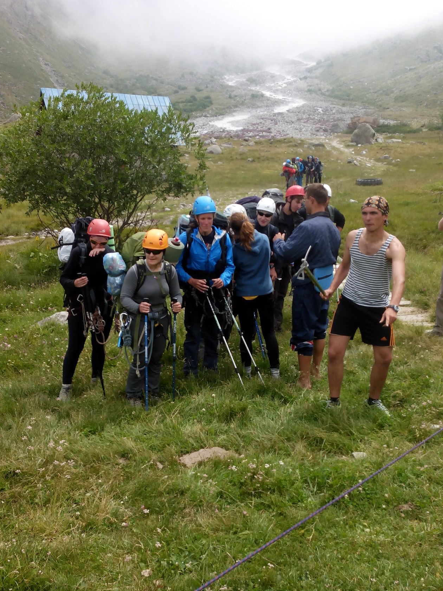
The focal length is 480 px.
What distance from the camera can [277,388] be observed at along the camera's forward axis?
6.16 meters

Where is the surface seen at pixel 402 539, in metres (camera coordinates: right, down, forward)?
(1.31, 1.76, 3.34)

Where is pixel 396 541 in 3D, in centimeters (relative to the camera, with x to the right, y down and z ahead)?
(126, 177, 332)

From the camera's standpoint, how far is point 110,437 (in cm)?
516

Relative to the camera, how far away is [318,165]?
31753 mm

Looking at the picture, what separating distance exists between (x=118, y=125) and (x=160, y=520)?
37.8ft

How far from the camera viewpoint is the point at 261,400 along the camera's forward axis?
19.3 feet

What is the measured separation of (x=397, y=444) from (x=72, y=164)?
36.2 ft

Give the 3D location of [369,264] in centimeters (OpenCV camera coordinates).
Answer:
(157, -33, 505)

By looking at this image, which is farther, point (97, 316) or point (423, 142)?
point (423, 142)

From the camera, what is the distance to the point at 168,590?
10.0ft

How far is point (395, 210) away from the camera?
19656mm

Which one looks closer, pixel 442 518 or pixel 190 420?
pixel 442 518

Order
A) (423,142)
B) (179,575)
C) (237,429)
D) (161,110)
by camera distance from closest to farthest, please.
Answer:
(179,575) < (237,429) < (161,110) < (423,142)

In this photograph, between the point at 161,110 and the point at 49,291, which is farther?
the point at 161,110

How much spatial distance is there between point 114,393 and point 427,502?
13.5 ft

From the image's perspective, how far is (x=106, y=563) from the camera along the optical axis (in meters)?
3.36

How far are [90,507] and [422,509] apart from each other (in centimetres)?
271

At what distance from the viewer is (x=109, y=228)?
20.2 ft

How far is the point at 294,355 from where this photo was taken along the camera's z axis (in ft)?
24.9

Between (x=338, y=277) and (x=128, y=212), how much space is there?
10.2m

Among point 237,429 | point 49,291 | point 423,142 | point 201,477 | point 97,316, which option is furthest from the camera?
point 423,142

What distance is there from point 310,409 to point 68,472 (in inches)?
105
